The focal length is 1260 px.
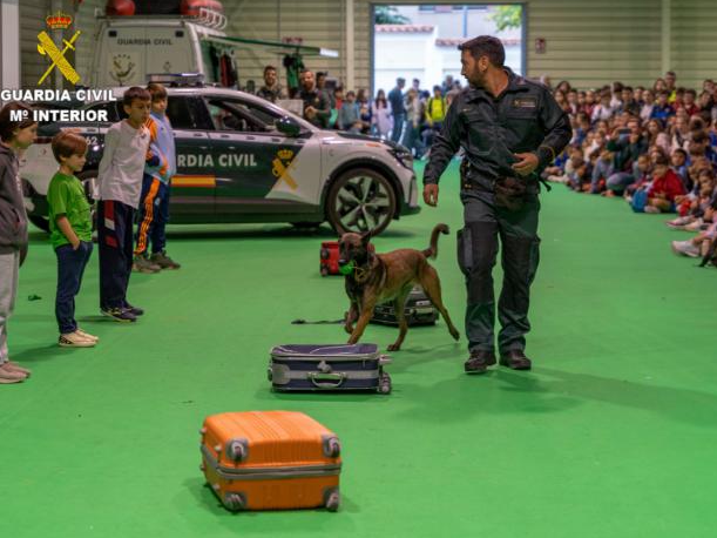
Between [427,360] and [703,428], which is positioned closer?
[703,428]

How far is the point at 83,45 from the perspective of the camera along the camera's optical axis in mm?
22300

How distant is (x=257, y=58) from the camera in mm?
33684

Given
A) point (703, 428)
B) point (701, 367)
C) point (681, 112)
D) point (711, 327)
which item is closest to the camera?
point (703, 428)

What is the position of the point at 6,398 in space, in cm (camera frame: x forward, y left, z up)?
(703, 197, -73)

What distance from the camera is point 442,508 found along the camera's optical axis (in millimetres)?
5094

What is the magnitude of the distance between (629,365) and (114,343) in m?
3.49

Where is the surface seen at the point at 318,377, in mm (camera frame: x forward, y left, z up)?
(7046, 224, -608)

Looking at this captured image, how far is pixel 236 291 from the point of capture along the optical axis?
36.5 feet

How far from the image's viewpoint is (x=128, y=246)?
9713 mm

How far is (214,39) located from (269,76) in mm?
2142

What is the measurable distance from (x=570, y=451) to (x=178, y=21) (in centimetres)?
1455

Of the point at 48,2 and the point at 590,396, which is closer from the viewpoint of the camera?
the point at 590,396

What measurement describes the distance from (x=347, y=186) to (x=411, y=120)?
790 inches

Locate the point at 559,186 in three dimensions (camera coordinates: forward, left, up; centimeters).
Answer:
(2605, -415, 171)

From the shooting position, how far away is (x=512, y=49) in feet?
150

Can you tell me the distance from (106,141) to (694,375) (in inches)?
188

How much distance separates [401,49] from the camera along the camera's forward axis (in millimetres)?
50889

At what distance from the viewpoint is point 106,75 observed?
1904cm

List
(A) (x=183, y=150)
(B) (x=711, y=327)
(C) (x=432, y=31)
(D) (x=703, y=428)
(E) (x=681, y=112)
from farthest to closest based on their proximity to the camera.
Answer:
(C) (x=432, y=31), (E) (x=681, y=112), (A) (x=183, y=150), (B) (x=711, y=327), (D) (x=703, y=428)

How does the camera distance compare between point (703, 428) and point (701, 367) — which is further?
point (701, 367)

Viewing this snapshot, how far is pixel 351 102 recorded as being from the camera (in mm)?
30066

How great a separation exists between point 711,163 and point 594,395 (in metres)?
11.3
